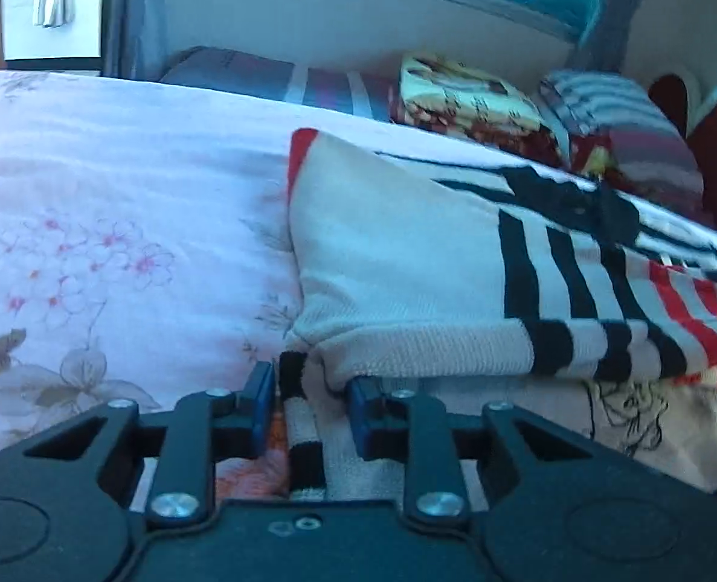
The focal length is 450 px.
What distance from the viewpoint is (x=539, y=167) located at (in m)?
0.397

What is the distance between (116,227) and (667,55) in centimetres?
219.9

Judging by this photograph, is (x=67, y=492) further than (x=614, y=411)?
No

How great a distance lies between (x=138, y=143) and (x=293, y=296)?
6.57 inches

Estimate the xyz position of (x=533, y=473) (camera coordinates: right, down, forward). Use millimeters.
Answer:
(31, 32, 70)

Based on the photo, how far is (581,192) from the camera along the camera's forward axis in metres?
0.359

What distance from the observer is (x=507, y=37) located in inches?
58.49

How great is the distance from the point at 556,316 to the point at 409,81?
1.160m

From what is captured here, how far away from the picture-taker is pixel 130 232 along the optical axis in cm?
19.0

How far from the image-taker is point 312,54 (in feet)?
4.946

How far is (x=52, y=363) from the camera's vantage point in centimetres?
12.8

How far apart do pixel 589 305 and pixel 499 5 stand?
170.3 cm

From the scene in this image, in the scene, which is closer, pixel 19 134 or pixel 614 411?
pixel 614 411

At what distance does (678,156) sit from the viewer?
3.620ft

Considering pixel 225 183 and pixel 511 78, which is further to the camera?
pixel 511 78

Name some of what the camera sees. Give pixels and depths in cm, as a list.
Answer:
- pink floral cover (49, 252): 16.6 cm
- striped pillow (617, 125): 114.8 cm
- small knit sweater (412, 252): 21.0 cm

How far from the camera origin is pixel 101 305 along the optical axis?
0.507ft

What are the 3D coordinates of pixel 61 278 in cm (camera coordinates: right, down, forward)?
(-12.3, -0.4, 15.7)
